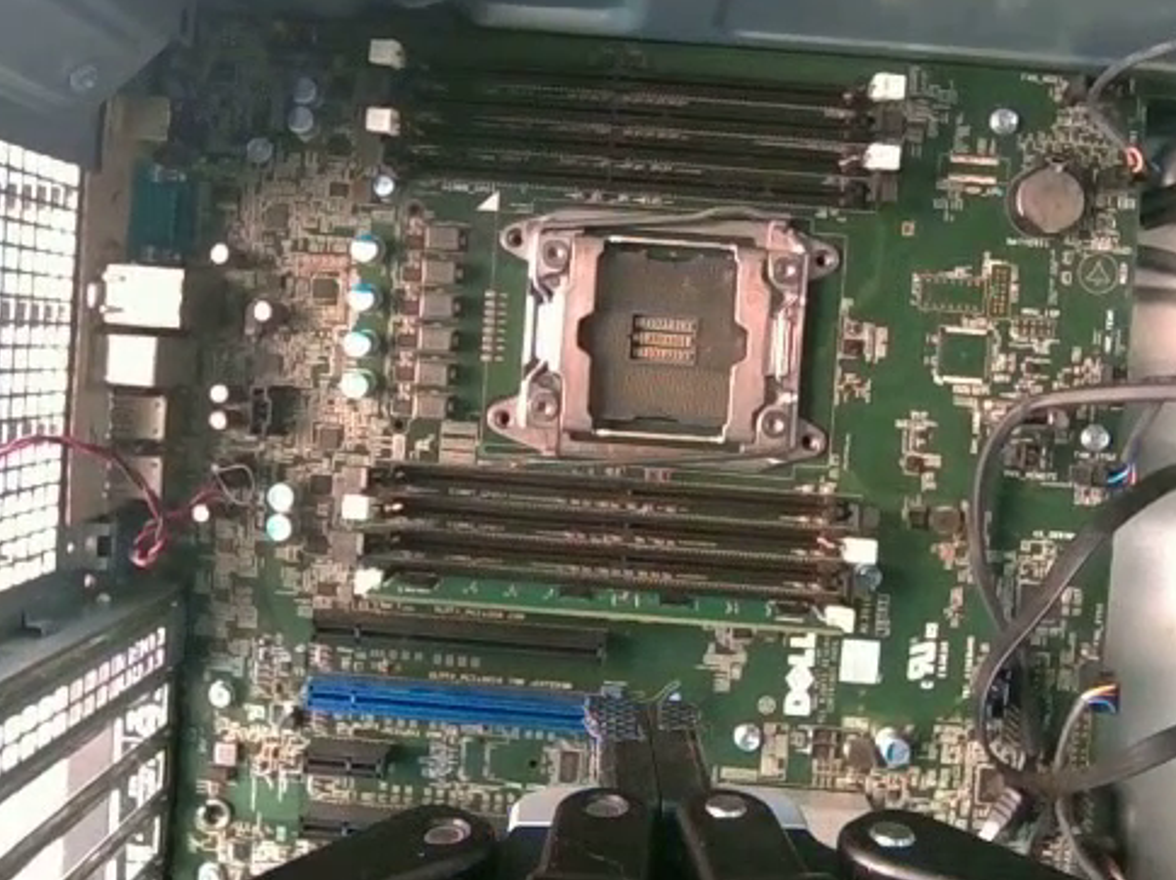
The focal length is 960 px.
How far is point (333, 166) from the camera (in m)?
0.299
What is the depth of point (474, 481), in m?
0.297
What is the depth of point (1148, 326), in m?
0.311
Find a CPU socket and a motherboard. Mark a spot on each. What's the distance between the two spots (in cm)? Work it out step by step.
CPU socket: at (665, 318), depth ≈ 29.4 cm
Motherboard: at (590, 386), depth ≈ 29.3 cm
Gap across the image ≈ 3.1 cm
Depth gap = 29.4 − 29.3 = 0.1 cm
Straight-line distance = √(gap across the image² + depth gap²) = √(3.1² + 0.1²) = 3.1 cm
